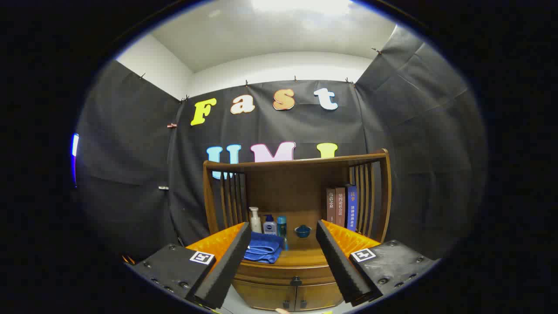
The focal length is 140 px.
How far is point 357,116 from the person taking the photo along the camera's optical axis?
3.828ft

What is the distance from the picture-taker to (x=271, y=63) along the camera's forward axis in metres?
1.543

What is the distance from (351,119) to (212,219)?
1.325 m

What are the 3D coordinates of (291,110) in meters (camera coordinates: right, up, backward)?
(0.080, 0.538, -1.191)

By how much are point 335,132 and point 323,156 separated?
0.279 m

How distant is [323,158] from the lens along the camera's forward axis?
35.4 cm

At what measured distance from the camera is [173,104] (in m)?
1.105

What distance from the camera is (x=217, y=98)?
1.272m

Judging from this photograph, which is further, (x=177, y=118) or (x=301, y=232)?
(x=177, y=118)

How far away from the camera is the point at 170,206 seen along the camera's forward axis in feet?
3.047

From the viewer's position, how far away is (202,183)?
3.420ft

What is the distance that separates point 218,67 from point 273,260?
107.09 inches

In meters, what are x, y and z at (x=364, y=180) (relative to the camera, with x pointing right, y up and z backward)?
(0.322, -0.081, -0.494)

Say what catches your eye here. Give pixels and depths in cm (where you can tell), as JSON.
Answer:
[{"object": "brown wooden cabinet", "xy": [296, 279]}, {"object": "small blue bowl", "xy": [302, 231], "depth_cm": 55.1}, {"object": "folded blue towel", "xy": [263, 248], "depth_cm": 39.3}]

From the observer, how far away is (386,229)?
296 mm

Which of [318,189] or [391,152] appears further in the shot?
[391,152]

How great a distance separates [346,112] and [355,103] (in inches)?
8.66

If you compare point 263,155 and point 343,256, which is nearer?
point 343,256
